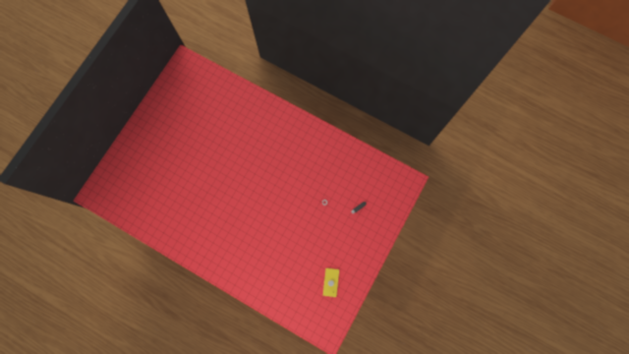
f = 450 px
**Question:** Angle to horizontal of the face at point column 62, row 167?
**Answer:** 90 degrees

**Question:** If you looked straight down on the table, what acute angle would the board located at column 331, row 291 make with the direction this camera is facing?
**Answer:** 9 degrees

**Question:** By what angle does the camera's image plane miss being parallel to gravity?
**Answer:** 77 degrees

